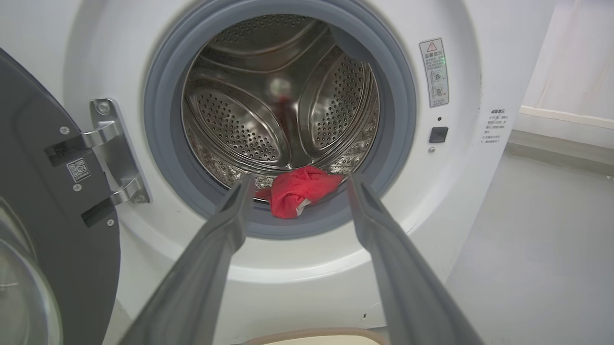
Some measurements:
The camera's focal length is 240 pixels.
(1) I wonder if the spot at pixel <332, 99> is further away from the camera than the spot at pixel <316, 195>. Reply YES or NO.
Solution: YES
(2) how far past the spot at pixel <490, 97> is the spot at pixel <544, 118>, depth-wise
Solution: 45.0 inches
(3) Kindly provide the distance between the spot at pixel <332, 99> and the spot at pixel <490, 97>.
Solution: 17.7 inches
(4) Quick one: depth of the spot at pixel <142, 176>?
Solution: 12.2 inches
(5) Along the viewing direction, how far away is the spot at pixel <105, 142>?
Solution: 10.2 inches
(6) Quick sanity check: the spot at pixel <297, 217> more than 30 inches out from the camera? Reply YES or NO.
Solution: NO
